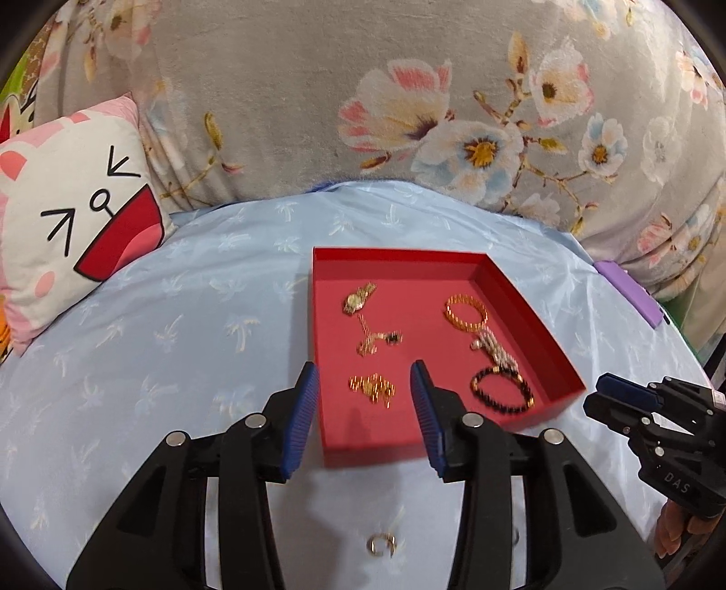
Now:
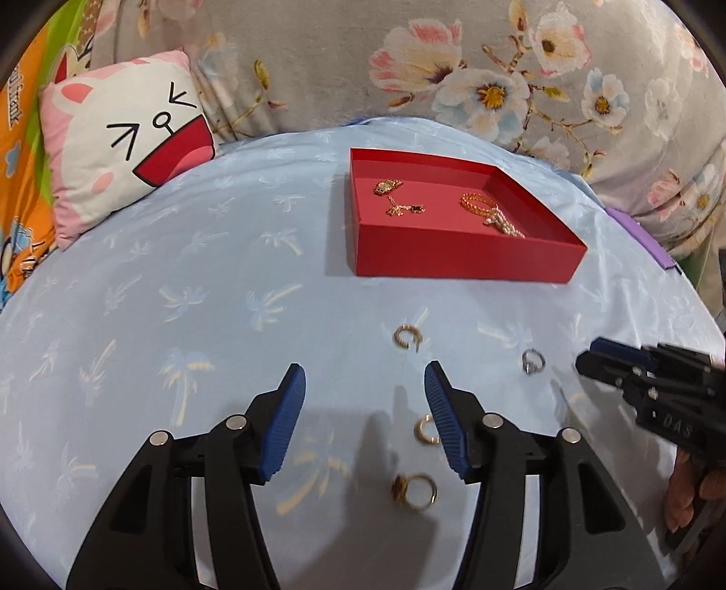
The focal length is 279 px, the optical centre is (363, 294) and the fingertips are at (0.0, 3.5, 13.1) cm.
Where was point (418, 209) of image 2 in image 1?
[395, 340]
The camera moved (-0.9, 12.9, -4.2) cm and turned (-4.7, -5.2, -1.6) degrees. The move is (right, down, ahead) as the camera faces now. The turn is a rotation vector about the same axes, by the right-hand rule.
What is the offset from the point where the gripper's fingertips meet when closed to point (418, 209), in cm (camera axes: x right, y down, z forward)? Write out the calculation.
Match in image 1: (395, 340)
Lens distortion: small
Corrected for the turn = (395, 340) rotated by (4.7, 5.2, 1.6) degrees = (420, 318)
Disparity in y = 318 - 209 = 109 px
Pixels from centre = 318 - 294 = 24 px
Depth = (focal length * move down - pixels from centre * move ahead) / disparity = (279 * 12.9 - 24 * (-4.2)) / 109 = (3599.1 - (-100.8)) / 109 = 3699.9 / 109 = 33.9 cm
Right of the camera: about 7.0 cm
Down from the camera: about -10.8 cm
Offset = (right, down, depth) - fingertips = (7.0, -10.8, 33.9) - (0.0, 3.5, 13.1) = (7.0, -14.3, 20.8) cm
If I closed now, would that point be between the fingertips? no
